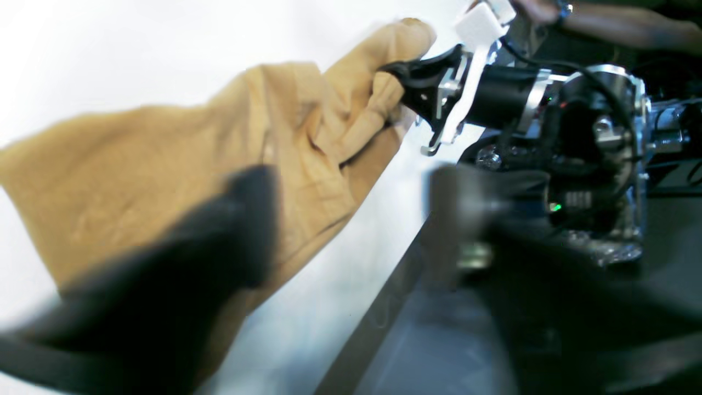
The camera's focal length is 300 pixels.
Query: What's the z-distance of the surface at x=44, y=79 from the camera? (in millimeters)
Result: 137 millimeters
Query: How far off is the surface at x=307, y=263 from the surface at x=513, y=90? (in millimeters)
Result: 237 millimeters
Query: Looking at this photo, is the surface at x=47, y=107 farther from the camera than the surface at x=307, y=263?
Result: No
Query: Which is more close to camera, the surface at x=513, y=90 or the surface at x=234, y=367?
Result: The surface at x=234, y=367
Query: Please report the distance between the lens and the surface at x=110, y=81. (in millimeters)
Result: 156 millimeters
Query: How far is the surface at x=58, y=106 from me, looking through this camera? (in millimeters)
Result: 140 millimeters
